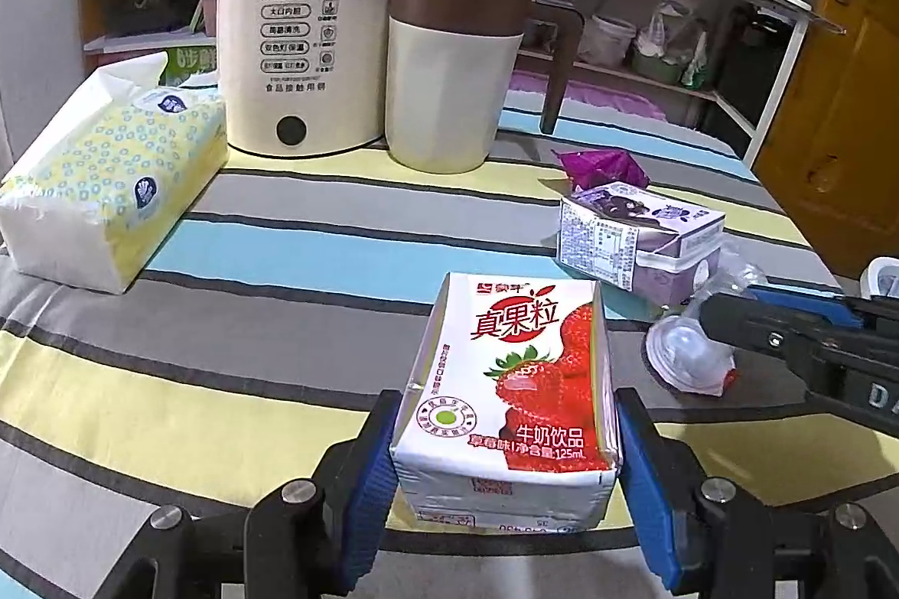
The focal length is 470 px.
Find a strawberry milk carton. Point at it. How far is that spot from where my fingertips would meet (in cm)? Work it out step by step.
Where the fingertips would meet: at (509, 398), depth ≈ 13.1 cm
Strawberry milk carton: at (505, 437), depth ≈ 10.2 cm
Forward = object depth - fingertip depth = 10.2 - 13.1 = -2.9 cm
Right of the fingertips ≈ -0.1 cm
Down from the fingertips ≈ 0.2 cm
Total distance = √(forward² + right² + down²) = √((-2.9)² + (-0.1)² + 0.2²) = 2.9 cm
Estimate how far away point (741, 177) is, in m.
0.410
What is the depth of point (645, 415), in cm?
10.4
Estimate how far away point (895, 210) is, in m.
1.172
